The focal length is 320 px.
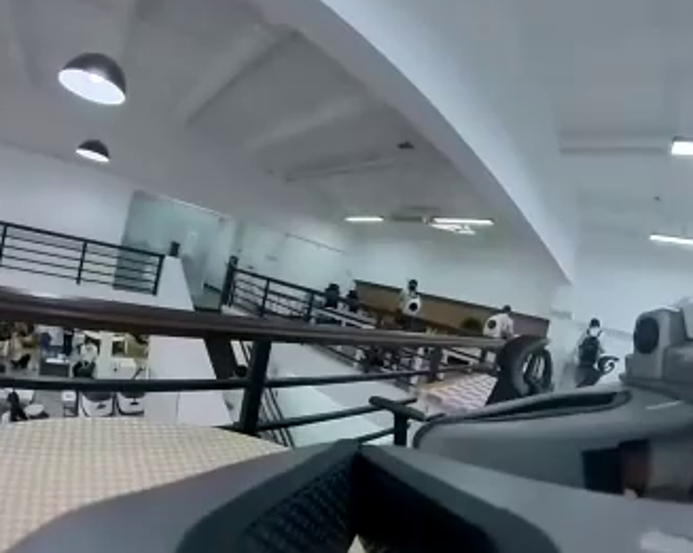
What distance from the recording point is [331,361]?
5071 mm

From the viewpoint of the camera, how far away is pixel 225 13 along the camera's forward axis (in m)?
3.056

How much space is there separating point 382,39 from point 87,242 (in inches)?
270.71

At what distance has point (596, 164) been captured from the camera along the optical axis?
3821mm

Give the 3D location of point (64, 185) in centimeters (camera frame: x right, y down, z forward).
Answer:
(-567.9, -189.0, 512.1)

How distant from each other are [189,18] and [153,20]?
55.0cm

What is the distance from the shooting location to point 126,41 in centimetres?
348.5

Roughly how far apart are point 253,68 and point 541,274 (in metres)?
6.598

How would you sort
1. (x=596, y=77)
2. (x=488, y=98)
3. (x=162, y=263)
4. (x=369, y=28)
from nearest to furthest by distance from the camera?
(x=369, y=28)
(x=488, y=98)
(x=596, y=77)
(x=162, y=263)

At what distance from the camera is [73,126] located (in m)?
4.773

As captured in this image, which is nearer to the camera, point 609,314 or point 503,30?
point 503,30

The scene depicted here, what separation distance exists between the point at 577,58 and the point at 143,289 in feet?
27.756

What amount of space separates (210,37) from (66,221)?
15.473ft

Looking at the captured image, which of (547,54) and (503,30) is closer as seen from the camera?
(503,30)

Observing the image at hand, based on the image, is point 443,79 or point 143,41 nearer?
point 443,79

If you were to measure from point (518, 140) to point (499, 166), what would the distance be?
0.637 meters

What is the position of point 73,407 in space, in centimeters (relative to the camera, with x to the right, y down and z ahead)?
(-561.1, 263.1, 505.0)

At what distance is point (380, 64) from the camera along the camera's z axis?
1350mm

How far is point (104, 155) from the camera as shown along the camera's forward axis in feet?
14.344

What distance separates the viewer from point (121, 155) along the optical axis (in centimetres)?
556.8

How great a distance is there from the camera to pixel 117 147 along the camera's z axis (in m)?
5.462

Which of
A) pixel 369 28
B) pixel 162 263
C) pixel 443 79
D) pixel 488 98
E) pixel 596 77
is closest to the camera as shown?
pixel 369 28

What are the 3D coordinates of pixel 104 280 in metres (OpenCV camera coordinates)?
(-5.208, 0.052, 5.944)
